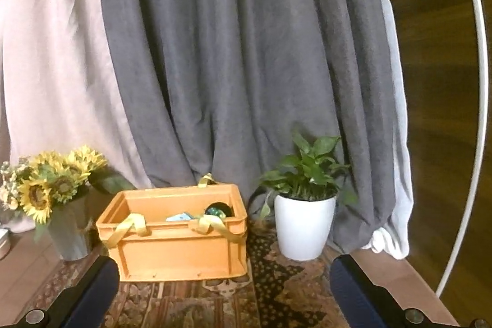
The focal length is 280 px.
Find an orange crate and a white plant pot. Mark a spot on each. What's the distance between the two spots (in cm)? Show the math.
Orange crate: at (173, 251), depth ≈ 53.3 cm
White plant pot: at (303, 223), depth ≈ 56.0 cm
Offset in the image plane ≈ 27.2 cm
Depth offset = 56.0 - 53.3 = 2.7 cm
Total distance = √(offset in the image plane² + depth offset²) = √(27.2² + 2.7²) = 27.3 cm
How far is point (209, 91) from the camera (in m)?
0.658
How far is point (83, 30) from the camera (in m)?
0.586
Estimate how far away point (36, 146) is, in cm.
65.3
